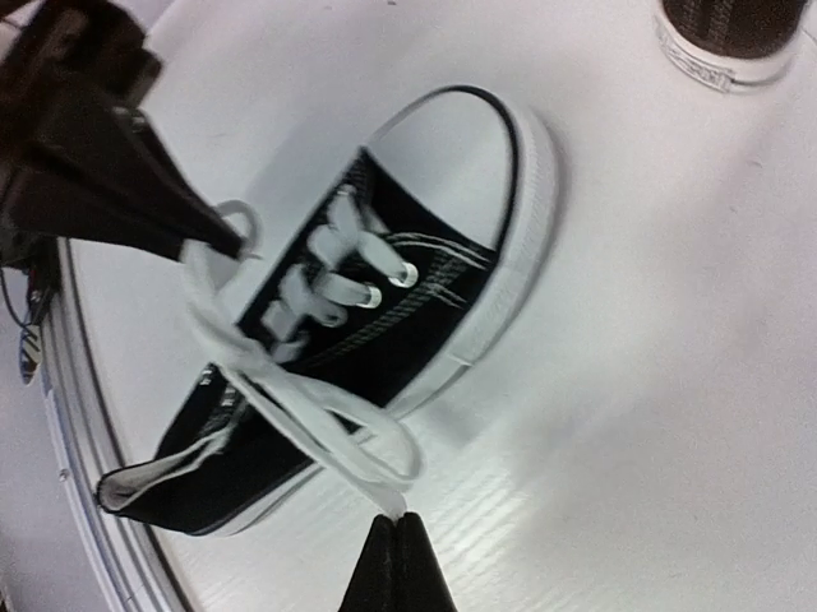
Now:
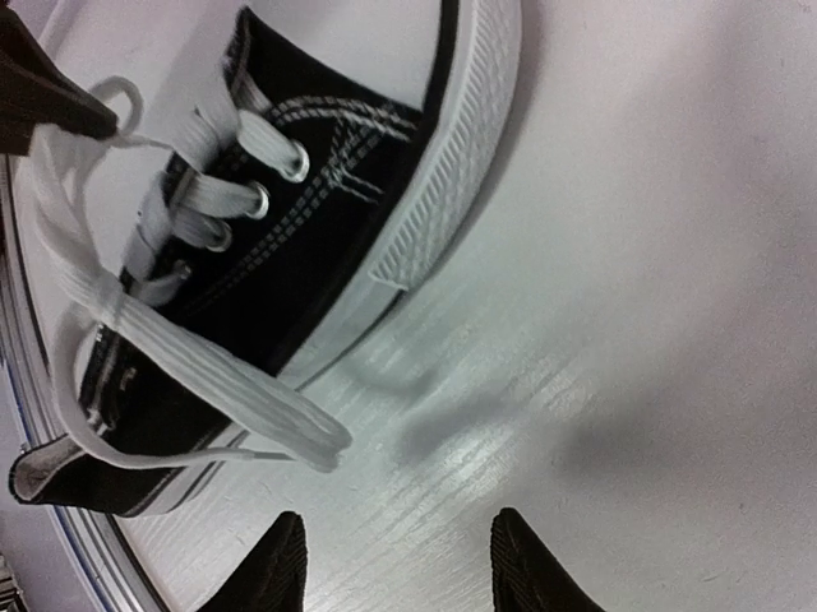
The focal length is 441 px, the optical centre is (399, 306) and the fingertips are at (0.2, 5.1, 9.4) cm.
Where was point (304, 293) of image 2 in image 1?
[400, 363]
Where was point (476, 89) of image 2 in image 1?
[529, 239]
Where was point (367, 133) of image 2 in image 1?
[458, 262]
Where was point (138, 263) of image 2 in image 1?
[284, 329]
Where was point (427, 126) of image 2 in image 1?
[497, 262]
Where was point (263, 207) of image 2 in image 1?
[373, 301]
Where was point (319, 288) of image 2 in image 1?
[413, 360]
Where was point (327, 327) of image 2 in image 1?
[411, 387]
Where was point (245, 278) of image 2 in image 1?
[354, 349]
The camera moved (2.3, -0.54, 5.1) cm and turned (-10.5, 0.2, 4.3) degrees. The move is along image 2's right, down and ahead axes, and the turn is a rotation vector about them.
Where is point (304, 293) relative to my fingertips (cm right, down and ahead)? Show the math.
Same point in image 1: (400, 363)
Lens distortion: small
Without the rotation = (400, 363) rotated by (10.5, -0.2, -4.3) degrees = (400, 282)
Parallax in x = 400 - 304 = 96 px
Pixels from centre = 400 - 399 = 1 px
Depth = (focal length × move right - pixels from centre × move ahead) / parallax = (441 × 2.3 - 1 × 5.1) / 96 = (1014.3 - 5.1) / 96 = 1009.2 / 96 = 10.5 cm
Right of the camera = (x - centre x) × depth / focal length = (304 - 399) × 10.5 / 441 = -2.3 cm
Down from the camera = (y - centre y) × depth / focal length = (293 - 306) × 10.5 / 441 = -0.3 cm
From the fingertips = (right, down, depth) - fingertips = (-2.3, -0.3, 10.5) - (0.2, 5.1, 9.4) = (-2.5, -5.4, 1.1) cm
Would closing now pinch that exact spot? no
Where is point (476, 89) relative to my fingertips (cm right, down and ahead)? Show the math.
Same point in image 1: (529, 239)
Lens distortion: too large to triangulate
Depth ≈ 8.5 cm
Right of the camera ≈ 1.6 cm
Down from the camera ≈ -4.6 cm
From the fingertips = (right, down, depth) - fingertips = (1.6, -4.6, 8.5) - (0.2, 5.1, 9.4) = (1.4, -9.7, -0.9) cm
Would closing now pinch that exact spot? no
